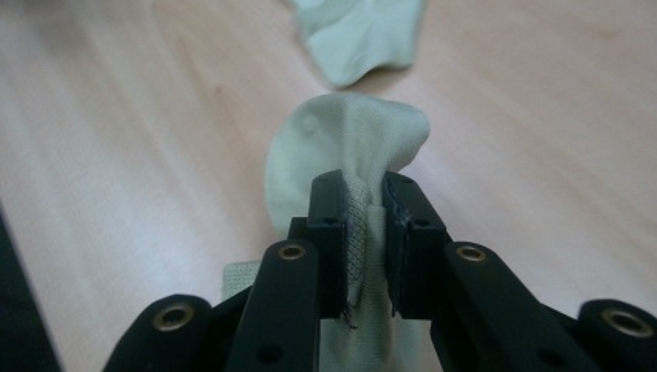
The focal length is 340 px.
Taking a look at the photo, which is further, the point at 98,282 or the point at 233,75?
the point at 233,75

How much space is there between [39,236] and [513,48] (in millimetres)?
279

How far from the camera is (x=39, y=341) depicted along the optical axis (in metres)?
0.14

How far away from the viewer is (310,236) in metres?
0.08

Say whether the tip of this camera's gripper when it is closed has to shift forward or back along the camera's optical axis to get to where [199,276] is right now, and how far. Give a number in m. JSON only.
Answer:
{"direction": "forward", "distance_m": 0.041}

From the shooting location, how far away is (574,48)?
0.21 m

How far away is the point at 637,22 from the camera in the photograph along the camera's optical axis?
0.700 ft

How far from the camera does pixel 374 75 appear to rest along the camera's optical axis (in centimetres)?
19.9

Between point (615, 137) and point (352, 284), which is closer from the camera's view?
point (352, 284)

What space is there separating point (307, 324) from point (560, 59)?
230 mm

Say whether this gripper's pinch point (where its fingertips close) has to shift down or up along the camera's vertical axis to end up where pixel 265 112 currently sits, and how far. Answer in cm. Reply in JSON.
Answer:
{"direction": "up", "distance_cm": 4.8}

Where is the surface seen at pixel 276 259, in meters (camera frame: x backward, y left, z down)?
(-0.069, 0.010, 0.015)

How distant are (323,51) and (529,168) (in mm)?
134

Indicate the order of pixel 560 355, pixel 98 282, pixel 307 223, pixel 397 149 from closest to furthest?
1. pixel 560 355
2. pixel 307 223
3. pixel 397 149
4. pixel 98 282

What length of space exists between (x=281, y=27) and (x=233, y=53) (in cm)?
3.6

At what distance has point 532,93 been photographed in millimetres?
193

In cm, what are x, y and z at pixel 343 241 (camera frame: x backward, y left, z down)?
(-7.7, -0.3, 1.3)

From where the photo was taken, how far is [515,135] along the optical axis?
183mm

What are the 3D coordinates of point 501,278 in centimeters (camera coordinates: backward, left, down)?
(-6.3, -3.3, 1.8)

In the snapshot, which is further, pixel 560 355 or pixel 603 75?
pixel 603 75

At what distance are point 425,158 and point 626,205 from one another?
0.334 ft

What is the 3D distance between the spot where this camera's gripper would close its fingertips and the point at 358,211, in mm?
19

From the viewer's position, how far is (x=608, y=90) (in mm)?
194

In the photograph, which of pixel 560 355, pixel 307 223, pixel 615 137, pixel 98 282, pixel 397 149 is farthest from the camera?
pixel 615 137

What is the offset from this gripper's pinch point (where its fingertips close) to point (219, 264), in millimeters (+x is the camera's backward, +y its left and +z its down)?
(-43, 59, 30)

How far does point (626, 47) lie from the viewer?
0.21 metres

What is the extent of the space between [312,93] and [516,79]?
121mm
